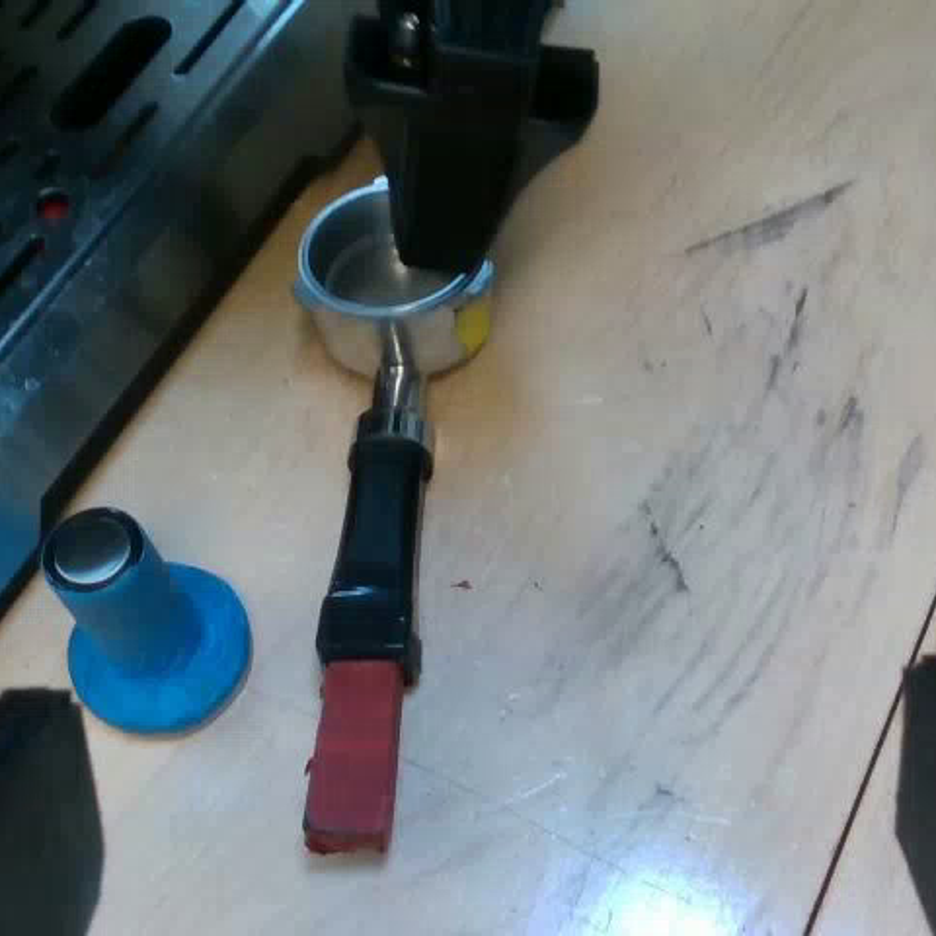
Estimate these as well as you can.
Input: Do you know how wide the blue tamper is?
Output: About 0.047m
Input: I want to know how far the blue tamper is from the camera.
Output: About 0.311m
